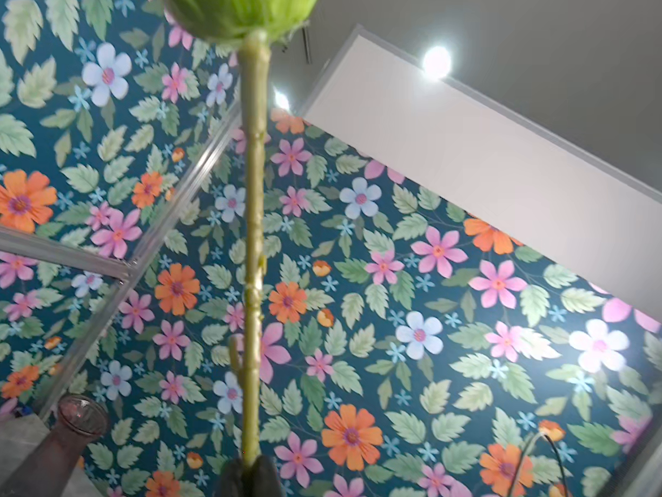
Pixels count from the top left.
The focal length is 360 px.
Operator: Which object, the spot at x=123, y=20 or the spot at x=525, y=469, has more distance to the camera? Answer in JSON.
Robot: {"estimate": "spot at x=525, y=469"}
Operator: I'm wondering how far the spot at x=631, y=308 is from the spot at x=582, y=361. Use cm. Answer in JSON.
Robot: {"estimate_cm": 12.4}
Operator: What depth does the camera see the spot at x=101, y=197 at, in cm? Answer in JSON.
Robot: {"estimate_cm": 64.1}
Operator: What's the as-the-crow-flies distance from the spot at x=127, y=309 to the spot at x=433, y=275, in cm? Answer in JSON.
Robot: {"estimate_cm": 71.9}
Operator: Check whether the distance from the camera to the spot at x=631, y=308 exceeds 60 cm. Answer in JSON.
Robot: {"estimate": true}
Operator: Depth reading at the spot at x=127, y=309, in cm? Answer in JSON.
Robot: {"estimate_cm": 82.4}
Operator: depth from camera for the spot at x=433, y=275
Use cm. Answer in JSON.
Robot: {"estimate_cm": 80.8}
